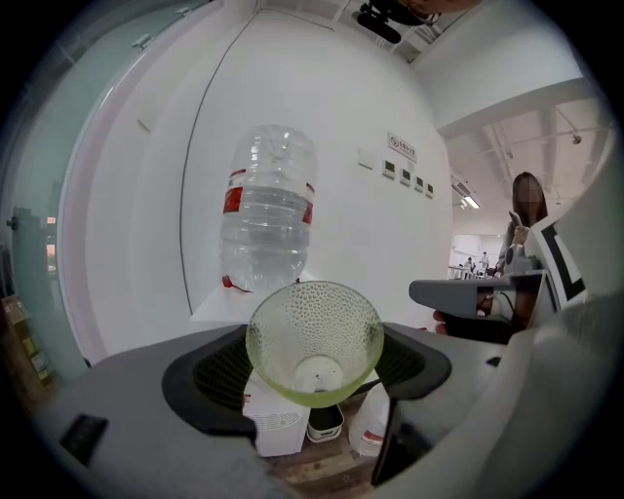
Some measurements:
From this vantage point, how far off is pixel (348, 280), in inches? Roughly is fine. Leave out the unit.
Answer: 27
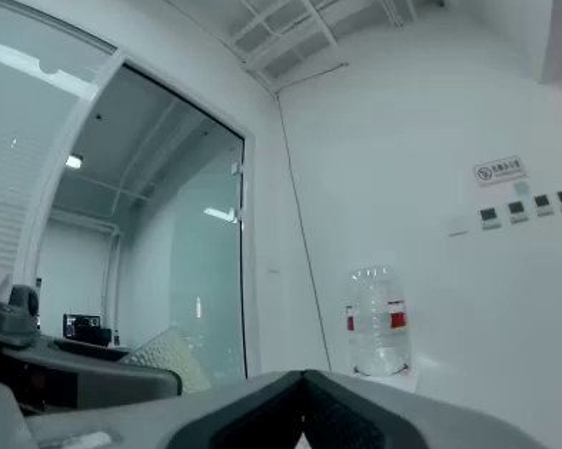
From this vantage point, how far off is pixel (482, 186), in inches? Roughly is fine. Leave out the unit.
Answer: 31
